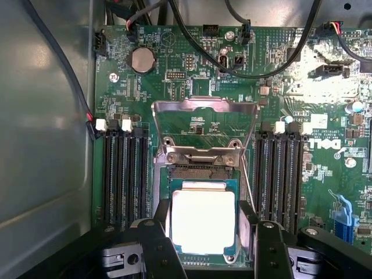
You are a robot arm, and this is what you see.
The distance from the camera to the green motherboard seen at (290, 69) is 7.2 in.
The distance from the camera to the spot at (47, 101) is 5.4 in.
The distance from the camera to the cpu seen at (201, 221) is 5.5 in.
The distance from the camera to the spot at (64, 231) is 6.4 in.
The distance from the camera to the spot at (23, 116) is 4.7 in.
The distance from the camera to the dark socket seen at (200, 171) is 7.2 in.
